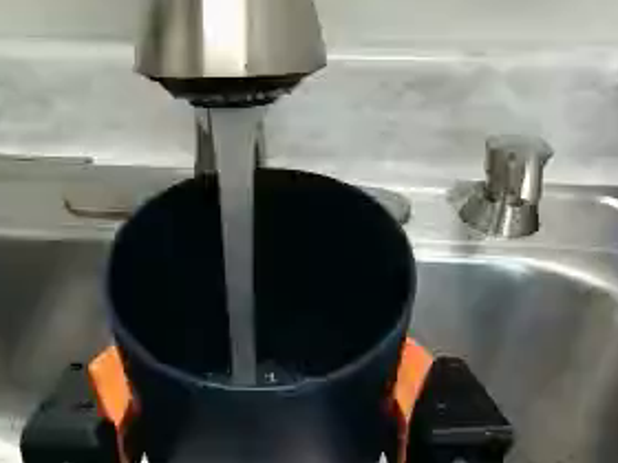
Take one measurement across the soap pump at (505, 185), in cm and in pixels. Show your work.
Actual size ≈ 6.9 cm
Endpoints: (496, 237), (514, 135)
Size in the image = √((514 − 496)² + (237 − 135)²) = 104 px
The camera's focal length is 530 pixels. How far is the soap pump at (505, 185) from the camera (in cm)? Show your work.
Distance = focal length × actual size ÷ size in the image = 530 × 6.9 ÷ 104 = 35.2 cm
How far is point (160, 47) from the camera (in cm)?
13.6
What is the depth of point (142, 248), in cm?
13.4
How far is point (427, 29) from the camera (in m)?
0.420
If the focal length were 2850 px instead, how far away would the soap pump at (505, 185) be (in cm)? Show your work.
Distance = focal length × actual size ÷ size in the image = 2850 × 6.9 ÷ 104 = 189.1 cm
